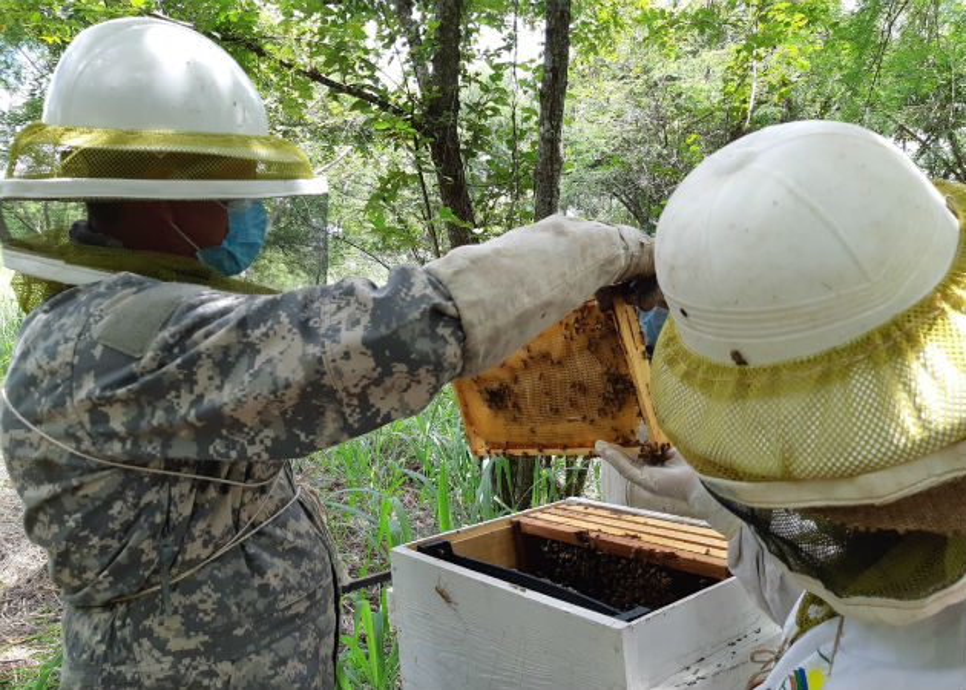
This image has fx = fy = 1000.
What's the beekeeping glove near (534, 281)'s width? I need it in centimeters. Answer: 15.7 cm
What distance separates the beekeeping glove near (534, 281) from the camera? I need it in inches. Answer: 61.1 in
